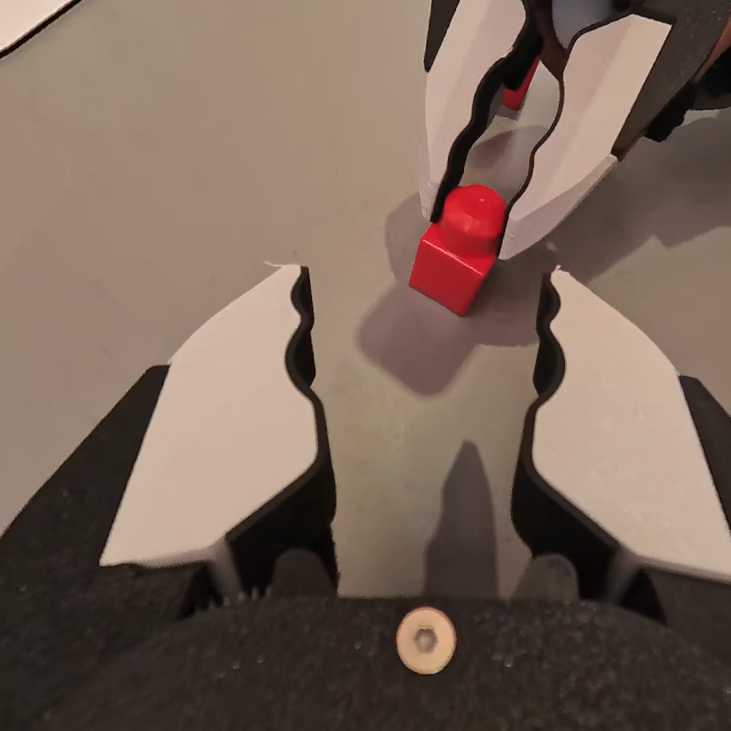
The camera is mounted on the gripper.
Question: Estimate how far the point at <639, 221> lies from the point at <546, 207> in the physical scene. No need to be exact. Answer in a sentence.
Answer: A straight line from the point at <546, 207> to the point at <639, 221> would be 132 millimetres long.

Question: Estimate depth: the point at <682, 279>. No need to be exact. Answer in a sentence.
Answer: Measured from the camera, the point at <682, 279> is 240 millimetres away.

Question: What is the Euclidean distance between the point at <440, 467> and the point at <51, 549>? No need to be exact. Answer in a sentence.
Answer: In the real scene, the point at <440, 467> and the point at <51, 549> are separated by 150 millimetres, point to point.

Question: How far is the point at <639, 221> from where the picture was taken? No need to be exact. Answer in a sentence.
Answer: Looking through the camera, the point at <639, 221> is about 253 millimetres away.

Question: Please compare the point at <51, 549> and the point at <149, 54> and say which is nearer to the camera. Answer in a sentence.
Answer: Looking at the point at <51, 549> and the point at <149, 54>, the camera sits closer to the point at <51, 549>.

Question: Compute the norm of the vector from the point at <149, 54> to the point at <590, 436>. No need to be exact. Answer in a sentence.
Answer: The Euclidean distance from the point at <149, 54> to the point at <590, 436> measures 315 millimetres.

